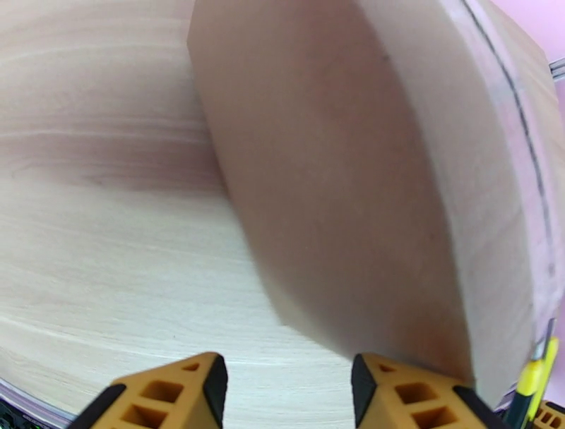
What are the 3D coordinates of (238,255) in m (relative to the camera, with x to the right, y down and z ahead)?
(-0.037, 0.027, 0.225)

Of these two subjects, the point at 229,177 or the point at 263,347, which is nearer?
the point at 229,177

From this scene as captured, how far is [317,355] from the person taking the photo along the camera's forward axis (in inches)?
9.42

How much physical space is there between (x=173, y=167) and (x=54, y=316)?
176 millimetres

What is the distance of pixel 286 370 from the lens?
0.233 meters

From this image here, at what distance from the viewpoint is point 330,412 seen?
0.242m

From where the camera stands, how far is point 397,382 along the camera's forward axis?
67 mm

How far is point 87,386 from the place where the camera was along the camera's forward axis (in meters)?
0.190

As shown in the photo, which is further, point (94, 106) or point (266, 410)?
point (266, 410)

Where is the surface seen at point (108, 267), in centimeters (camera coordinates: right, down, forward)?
(-14.2, 3.8, 20.1)

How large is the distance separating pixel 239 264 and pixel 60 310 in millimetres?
171

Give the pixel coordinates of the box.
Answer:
(367, 176)

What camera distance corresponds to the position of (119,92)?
7.95 inches

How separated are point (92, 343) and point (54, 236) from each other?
97mm

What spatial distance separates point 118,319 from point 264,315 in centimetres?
12.3

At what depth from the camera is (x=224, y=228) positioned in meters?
0.223

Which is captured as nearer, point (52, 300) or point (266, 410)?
point (52, 300)

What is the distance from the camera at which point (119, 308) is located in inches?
7.97
